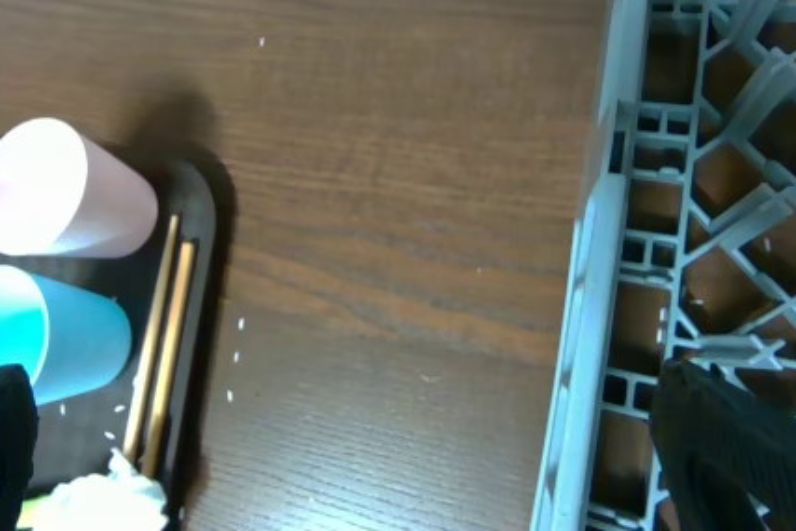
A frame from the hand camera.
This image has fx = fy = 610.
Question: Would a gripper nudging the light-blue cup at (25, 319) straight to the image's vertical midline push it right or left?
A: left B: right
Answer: B: right

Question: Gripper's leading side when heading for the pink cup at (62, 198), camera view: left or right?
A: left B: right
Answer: A: left

